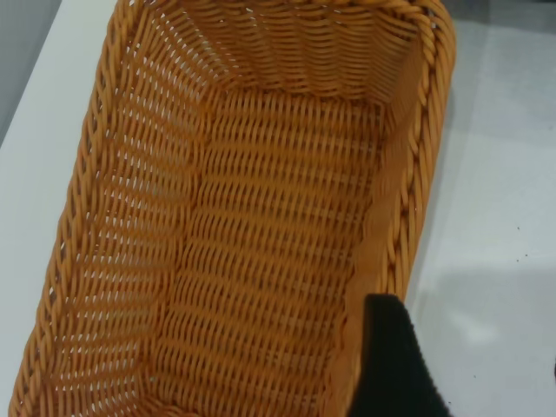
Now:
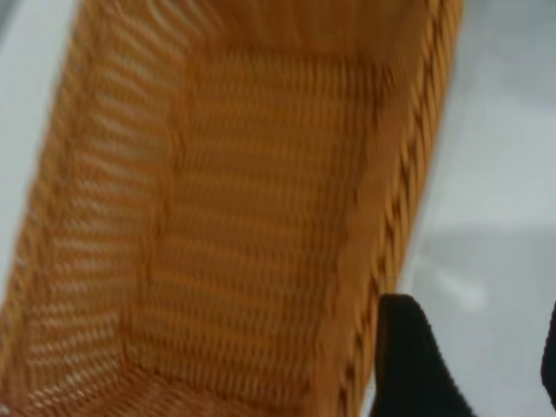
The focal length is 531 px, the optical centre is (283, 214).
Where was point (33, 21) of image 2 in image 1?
[63, 66]
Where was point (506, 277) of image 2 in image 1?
[511, 313]
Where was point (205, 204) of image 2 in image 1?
[220, 239]
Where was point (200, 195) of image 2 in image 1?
[215, 229]
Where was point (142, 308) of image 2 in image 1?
[160, 339]
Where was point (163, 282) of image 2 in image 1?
[181, 314]
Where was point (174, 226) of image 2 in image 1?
[191, 259]
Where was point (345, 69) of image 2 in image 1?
[352, 110]
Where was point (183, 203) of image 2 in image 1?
[200, 238]
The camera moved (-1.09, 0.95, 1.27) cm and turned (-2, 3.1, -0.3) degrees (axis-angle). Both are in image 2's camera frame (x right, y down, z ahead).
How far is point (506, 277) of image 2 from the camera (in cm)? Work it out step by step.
In image 1: (511, 313)
Lens distortion: small
Without the rotation = (511, 313) rotated by (2, -3.1, 0.3) degrees = (476, 293)
Shift in x = 476 - 506 = -30 px
Pixels from centre = 476 - 283 = 193 px
Depth = (focal length * move right - pixels from centre * move ahead) / shift = (531 * (-1.09) - 193 * 1.27) / (-30) = (-578.79 - 245.11) / (-30) = -823.9 / (-30) = 27.5 cm
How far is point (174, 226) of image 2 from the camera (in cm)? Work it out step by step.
In image 1: (191, 259)
Lens distortion: small
Without the rotation = (191, 259) rotated by (2, -3.1, 0.3) degrees = (161, 240)
Shift in y = 240 - 226 = 14 px
Pixels from centre = 240 - 214 = 26 px
Depth = (focal length * move down - pixels from centre * move ahead) / shift = (531 * 0.95 - 26 * 1.27) / 14 = (504.45 - 33.02) / 14 = 471.43 / 14 = 33.7 cm
